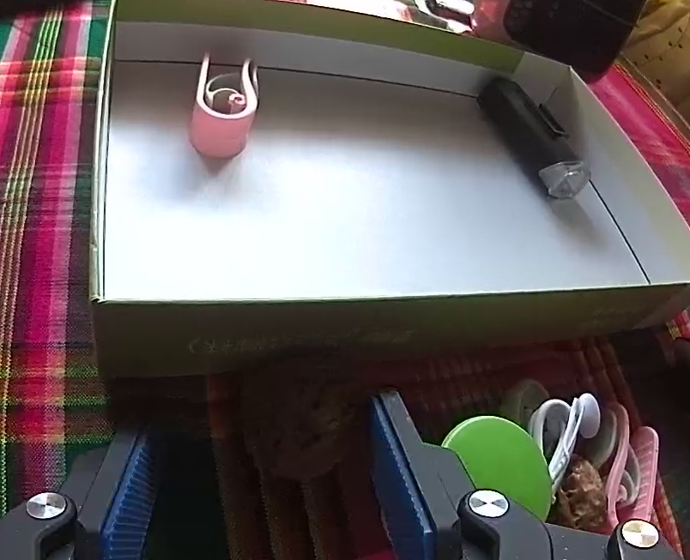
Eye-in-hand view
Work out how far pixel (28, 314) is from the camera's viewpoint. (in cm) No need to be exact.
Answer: 12 cm or so.
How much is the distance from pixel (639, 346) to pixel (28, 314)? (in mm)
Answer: 228 mm
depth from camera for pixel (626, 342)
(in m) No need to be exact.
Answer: Its depth is about 0.20 m.
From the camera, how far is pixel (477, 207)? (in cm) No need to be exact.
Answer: The camera is 21 cm from pixel (477, 207).
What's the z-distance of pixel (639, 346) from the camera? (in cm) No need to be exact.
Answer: Around 20 cm.
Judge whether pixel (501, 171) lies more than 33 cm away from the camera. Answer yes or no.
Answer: No
